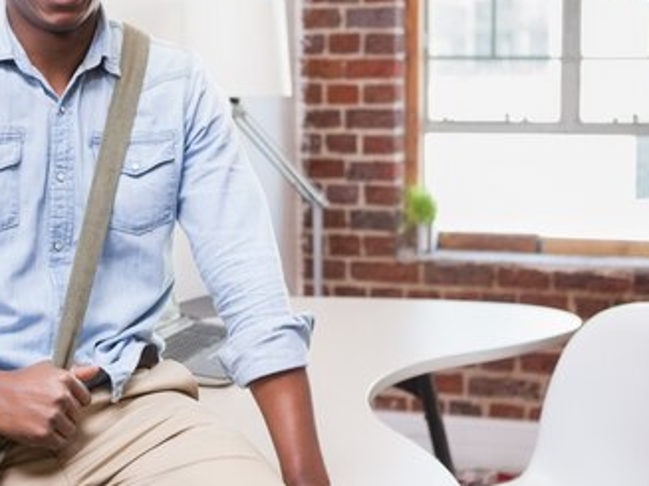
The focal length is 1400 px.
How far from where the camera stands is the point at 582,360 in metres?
2.39

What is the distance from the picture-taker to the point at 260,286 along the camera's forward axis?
1644mm

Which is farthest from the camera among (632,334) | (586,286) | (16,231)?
(586,286)

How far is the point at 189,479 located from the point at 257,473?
2.9 inches

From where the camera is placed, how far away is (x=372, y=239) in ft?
14.2

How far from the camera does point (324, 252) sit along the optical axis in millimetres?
4379

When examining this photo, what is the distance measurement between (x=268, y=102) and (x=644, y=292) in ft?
4.00

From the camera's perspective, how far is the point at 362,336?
2670 millimetres

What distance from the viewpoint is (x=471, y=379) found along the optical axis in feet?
14.1

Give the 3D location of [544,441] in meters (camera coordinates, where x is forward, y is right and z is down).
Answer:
(2.46, 0.38, 0.34)

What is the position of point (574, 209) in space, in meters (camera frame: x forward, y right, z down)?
(4.35, 0.77, -0.10)

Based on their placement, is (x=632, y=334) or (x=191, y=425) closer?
(x=191, y=425)

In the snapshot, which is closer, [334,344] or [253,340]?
[253,340]

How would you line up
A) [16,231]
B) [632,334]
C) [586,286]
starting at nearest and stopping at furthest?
[16,231], [632,334], [586,286]

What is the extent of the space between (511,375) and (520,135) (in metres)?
0.74

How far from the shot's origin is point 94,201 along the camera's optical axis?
161 centimetres

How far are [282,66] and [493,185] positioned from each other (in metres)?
1.29

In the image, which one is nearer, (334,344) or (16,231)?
(16,231)

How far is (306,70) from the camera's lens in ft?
14.1

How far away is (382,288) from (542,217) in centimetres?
54

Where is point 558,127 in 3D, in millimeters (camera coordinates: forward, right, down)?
(4336, 716, -353)

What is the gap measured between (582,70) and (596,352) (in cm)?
207

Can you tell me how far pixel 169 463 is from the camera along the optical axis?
157cm
